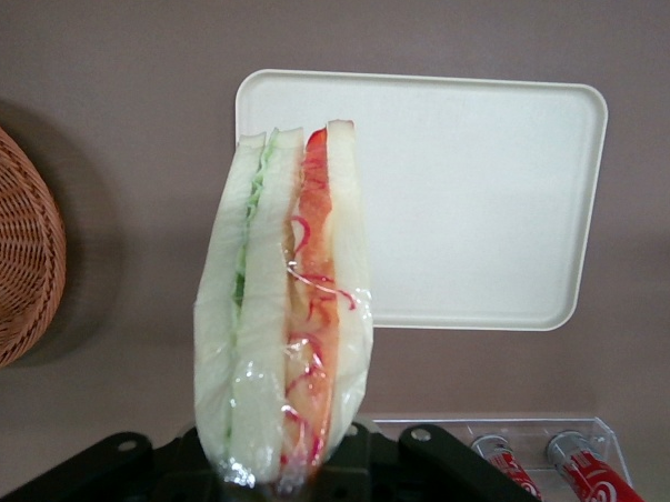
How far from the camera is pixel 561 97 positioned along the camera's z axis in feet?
1.46

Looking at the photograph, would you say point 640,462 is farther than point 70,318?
Yes

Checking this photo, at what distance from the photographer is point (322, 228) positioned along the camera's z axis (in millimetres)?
118

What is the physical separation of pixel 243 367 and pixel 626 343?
21.87 inches

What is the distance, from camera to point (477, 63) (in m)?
0.44

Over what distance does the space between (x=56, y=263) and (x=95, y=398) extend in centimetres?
19.0

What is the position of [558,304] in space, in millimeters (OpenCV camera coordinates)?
(258, 62, 493)

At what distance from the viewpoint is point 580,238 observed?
477 mm

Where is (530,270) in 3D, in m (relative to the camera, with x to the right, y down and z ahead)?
(0.221, 0.022, 0.484)

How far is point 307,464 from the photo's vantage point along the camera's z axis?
0.303ft

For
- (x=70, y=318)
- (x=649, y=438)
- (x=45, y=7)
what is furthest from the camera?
(x=649, y=438)

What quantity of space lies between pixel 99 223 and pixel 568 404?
0.59 metres

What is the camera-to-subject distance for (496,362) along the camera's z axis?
508 millimetres

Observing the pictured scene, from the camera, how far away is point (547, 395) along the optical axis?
51.8 cm

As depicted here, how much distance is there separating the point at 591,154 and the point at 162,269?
483 millimetres

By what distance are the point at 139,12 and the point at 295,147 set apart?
0.39 m

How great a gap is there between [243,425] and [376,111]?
40.2 cm

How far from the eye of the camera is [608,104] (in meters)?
0.45

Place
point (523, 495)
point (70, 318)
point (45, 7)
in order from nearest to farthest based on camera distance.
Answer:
point (523, 495) → point (45, 7) → point (70, 318)

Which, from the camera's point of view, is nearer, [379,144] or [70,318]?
[379,144]

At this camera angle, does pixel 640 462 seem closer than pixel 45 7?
No

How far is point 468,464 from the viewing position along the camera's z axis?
0.326ft

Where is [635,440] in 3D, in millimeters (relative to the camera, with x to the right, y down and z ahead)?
(376, 238, 532)
